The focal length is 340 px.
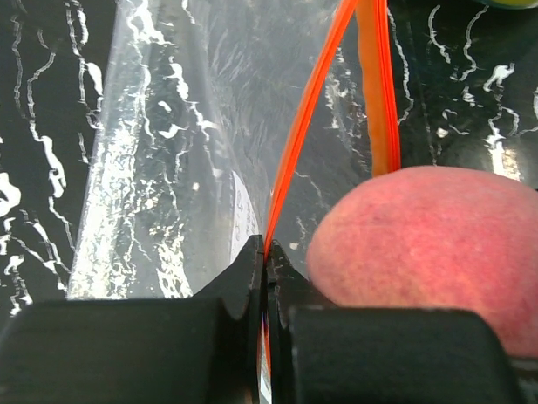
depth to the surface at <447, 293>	6.8 cm
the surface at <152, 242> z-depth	28.0 cm
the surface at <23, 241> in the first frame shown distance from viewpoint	29.6 cm
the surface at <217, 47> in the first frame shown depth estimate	26.0 cm
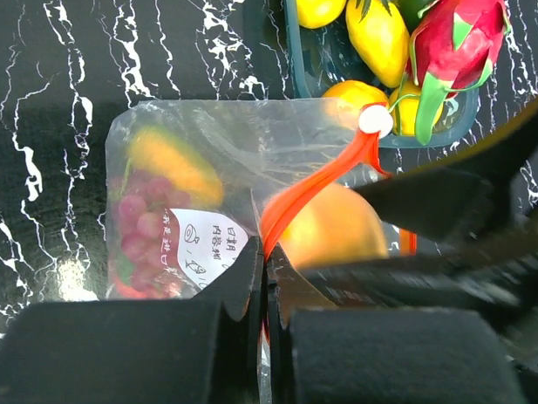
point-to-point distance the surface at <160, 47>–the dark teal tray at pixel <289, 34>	14.5 cm
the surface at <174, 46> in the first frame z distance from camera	26.4 cm
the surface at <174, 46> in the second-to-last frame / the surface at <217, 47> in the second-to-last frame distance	3.5 cm
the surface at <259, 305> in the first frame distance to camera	9.4 cm
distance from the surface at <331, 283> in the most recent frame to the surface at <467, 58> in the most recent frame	32.1 cm
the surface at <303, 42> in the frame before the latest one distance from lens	25.1 cm
